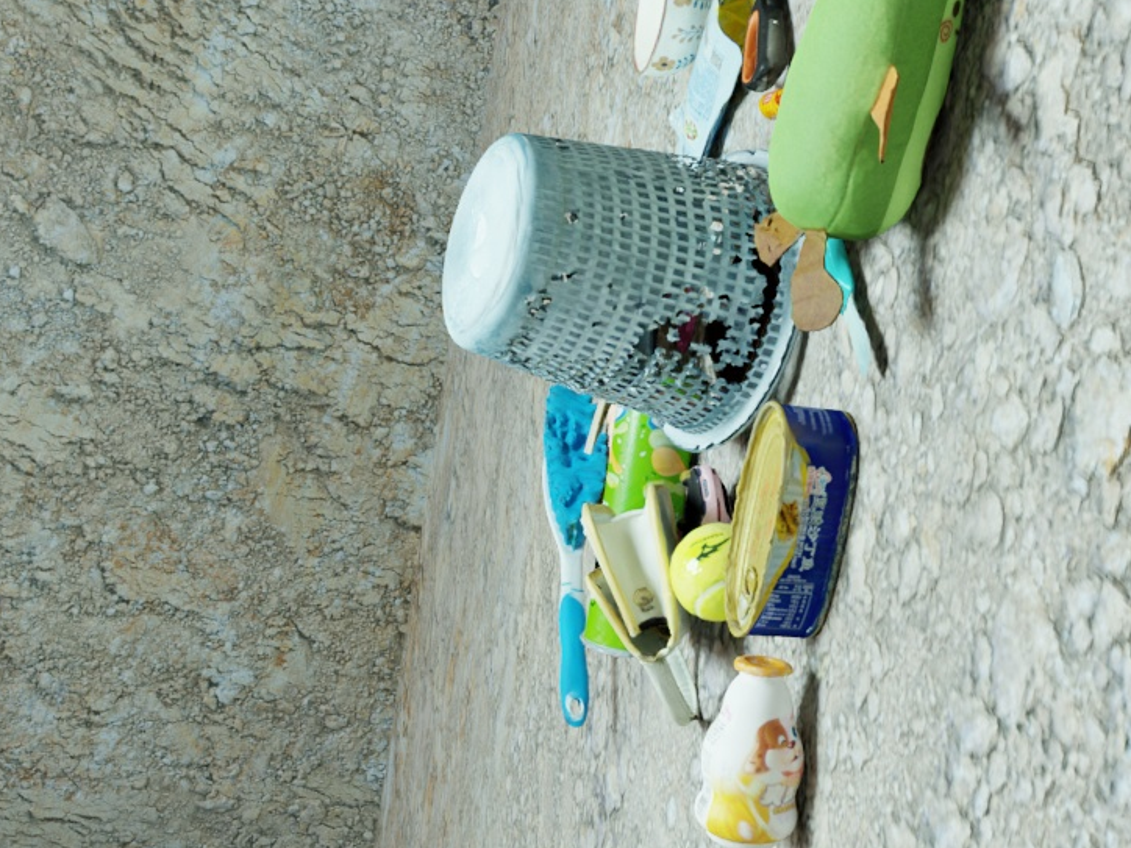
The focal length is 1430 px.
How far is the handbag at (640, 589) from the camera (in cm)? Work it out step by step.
Edges: (651, 482), (683, 725)
Physical span across the view ≈ 18.0 cm
Span in the image = √((683 − 651)² + (725 − 482)²) = 245 px
Depth = focal length × physical span ÷ span in the image = 1430 × 18.0 ÷ 245 = 105.1 cm
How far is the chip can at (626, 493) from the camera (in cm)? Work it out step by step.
Edges: (621, 405), (615, 653)
Physical span across the view ≈ 20.3 cm
Span in the image = √((621 − 615)² + (653 − 405)²) = 248 px
Depth = focal length × physical span ÷ span in the image = 1430 × 20.3 ÷ 248 = 117.1 cm
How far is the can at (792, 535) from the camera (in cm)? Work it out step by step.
Edges: (808, 406), (775, 635)
Physical span across the view ≈ 14.1 cm
Span in the image = √((808 − 775)² + (635 − 406)²) = 231 px
Depth = focal length × physical span ÷ span in the image = 1430 × 14.1 ÷ 231 = 87.3 cm
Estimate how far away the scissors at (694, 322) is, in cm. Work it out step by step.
Edges: (722, 223), (676, 349)
Physical span across the view ≈ 11.5 cm
Span in the image = √((722 − 676)² + (349 − 223)²) = 134 px
Depth = focal length × physical span ÷ span in the image = 1430 × 11.5 ÷ 134 = 122.7 cm
